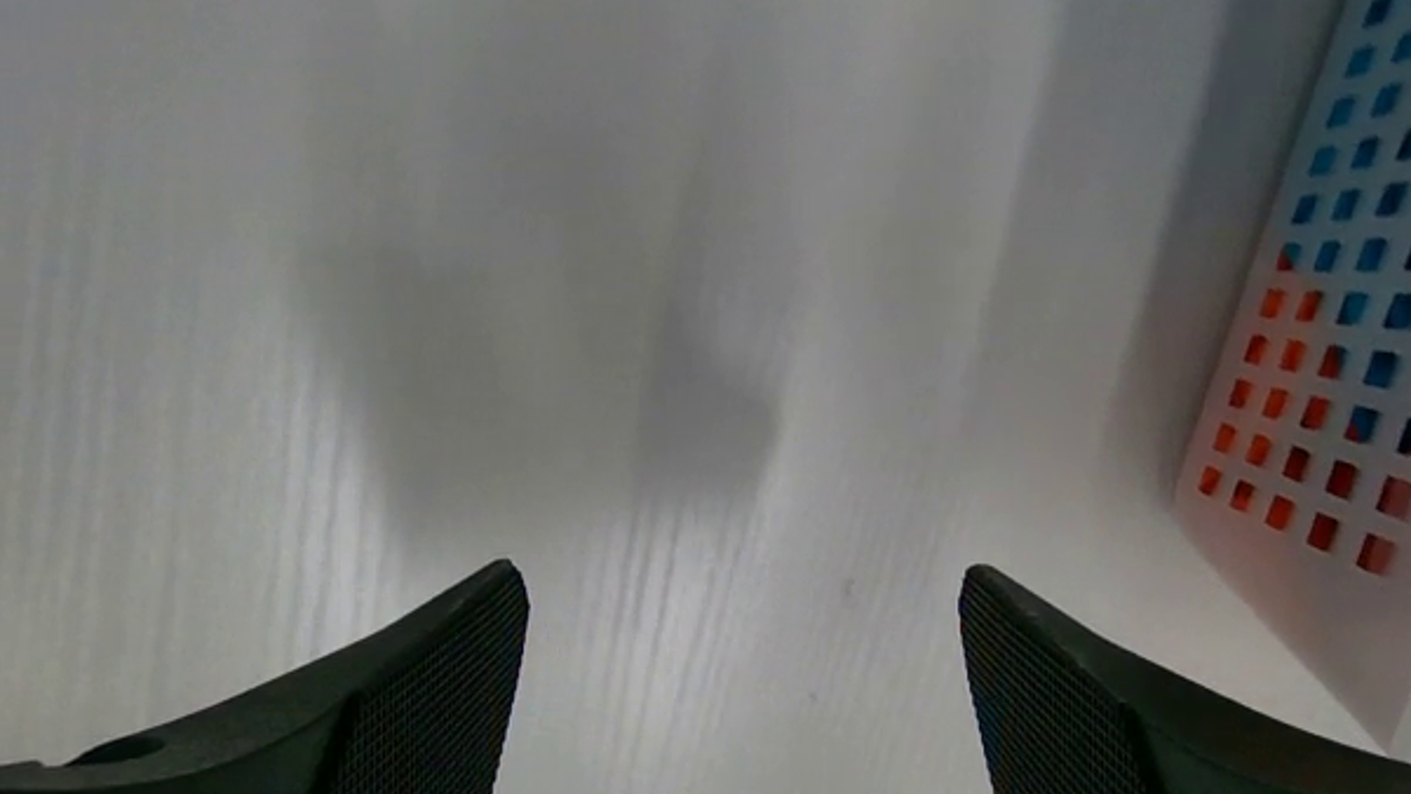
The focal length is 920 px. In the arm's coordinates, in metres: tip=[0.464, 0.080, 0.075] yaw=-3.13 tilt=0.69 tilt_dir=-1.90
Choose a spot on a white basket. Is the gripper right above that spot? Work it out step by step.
White basket: at (1344, 461)
Where the gripper would land: (678, 500)
Error right in the picture ≈ 0.114 m
Error up in the picture ≈ 0.016 m
Picture right, in the arm's axes = (cos(yaw), sin(yaw)) = (cos(-3.13), sin(-3.13)) = (-1.000, -0.012)
Picture up, in the arm's axes = (-sin(yaw), cos(yaw)) = (0.012, -1.000)
Move = error right × picture right + error up × picture up = 0.114 × (-1.000, -0.012) + 0.016 × (0.012, -1.000) = (-0.114, -0.017) m
New position = tip + move = (0.464, 0.080) + (-0.114, -0.017) = (0.350, 0.063) m
Length of the move = √((-0.114)² + (-0.017)²) = 0.115 m
Lined up (within 0.02 m)? 0.115 ≥ 0.02, so no
